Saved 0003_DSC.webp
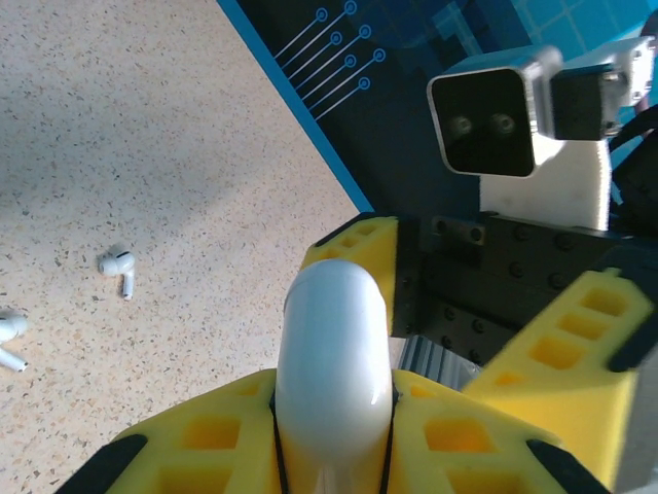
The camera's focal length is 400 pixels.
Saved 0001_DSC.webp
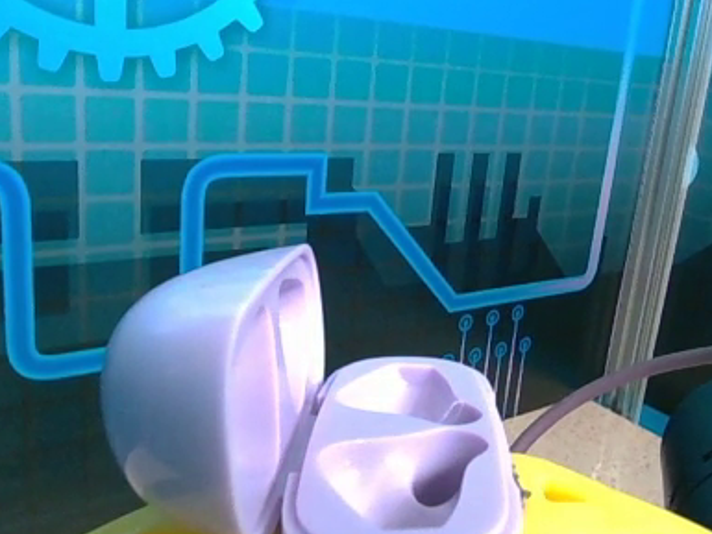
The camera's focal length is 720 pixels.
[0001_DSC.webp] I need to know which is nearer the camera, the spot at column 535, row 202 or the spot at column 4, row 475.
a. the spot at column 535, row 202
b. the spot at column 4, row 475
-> b
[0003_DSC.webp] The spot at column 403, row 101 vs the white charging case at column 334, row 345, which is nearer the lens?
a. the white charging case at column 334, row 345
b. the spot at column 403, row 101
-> a
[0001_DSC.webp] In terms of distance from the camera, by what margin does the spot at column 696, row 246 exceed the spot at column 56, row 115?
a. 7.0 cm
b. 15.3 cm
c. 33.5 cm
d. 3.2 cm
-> c
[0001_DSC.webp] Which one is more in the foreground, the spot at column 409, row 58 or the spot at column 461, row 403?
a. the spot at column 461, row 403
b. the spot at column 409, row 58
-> a
